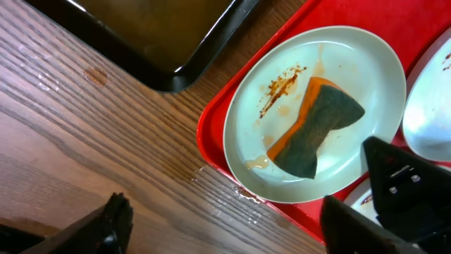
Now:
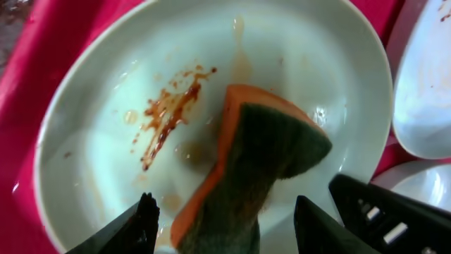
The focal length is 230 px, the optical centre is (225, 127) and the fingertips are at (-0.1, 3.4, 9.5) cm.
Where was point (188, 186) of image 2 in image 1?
[280, 131]
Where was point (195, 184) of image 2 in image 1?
[284, 130]
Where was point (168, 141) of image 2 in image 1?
[275, 103]
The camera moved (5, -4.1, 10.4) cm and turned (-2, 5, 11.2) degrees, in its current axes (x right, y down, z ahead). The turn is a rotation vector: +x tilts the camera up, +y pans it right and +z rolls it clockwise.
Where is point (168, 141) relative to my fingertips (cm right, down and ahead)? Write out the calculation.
Same point in image 1: (275, 103)
Lens distortion: small
With the camera's turn undone = (275, 103) rotated by (2, -5, -11.2) degrees = (248, 88)
Disparity in x = 248 - 168 = 80 px
Pixels from centre = 248 - 225 = 23 px
Depth = (focal length * move right - pixels from centre * move ahead) / disparity = (230 * 5 - 23 * 10.4) / 80 = (1150 - 239.2) / 80 = 910.8 / 80 = 11.4 cm
Right of the camera = (x - centre x) * depth / focal length = (168 - 225) * 11.4 / 230 = -2.8 cm
Down from the camera = (y - centre y) * depth / focal length = (141 - 127) * 11.4 / 230 = 0.7 cm
Offset = (right, down, depth) - fingertips = (-2.8, 0.7, 11.4) - (-0.1, 3.4, 9.5) = (-2.7, -2.7, 1.9) cm
Between the fingers? no
